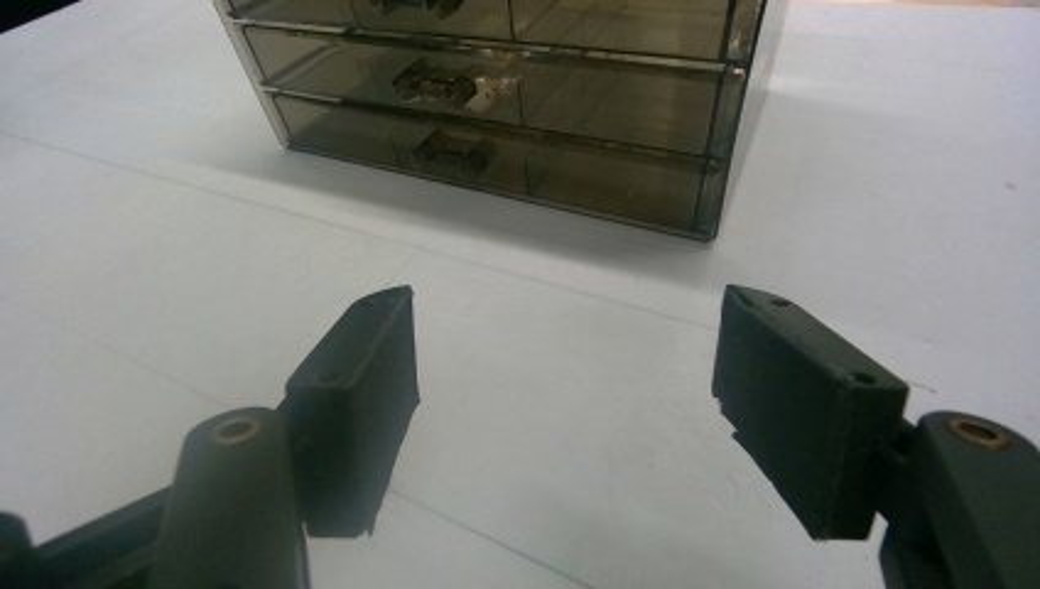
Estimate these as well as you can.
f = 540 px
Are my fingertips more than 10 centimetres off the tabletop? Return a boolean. False
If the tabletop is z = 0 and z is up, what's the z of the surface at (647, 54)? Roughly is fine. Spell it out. Seven centimetres
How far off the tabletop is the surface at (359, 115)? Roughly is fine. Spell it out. Three centimetres
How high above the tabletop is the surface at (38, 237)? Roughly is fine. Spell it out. Zero centimetres
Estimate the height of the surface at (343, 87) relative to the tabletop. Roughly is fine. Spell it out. Four centimetres
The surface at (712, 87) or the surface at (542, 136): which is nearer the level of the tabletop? The surface at (542, 136)
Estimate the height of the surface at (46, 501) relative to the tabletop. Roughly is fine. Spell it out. Zero centimetres
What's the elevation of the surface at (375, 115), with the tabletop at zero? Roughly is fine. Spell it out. Three centimetres
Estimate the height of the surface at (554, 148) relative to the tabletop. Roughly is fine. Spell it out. Three centimetres
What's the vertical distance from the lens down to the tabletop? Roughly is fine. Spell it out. Fifteen centimetres
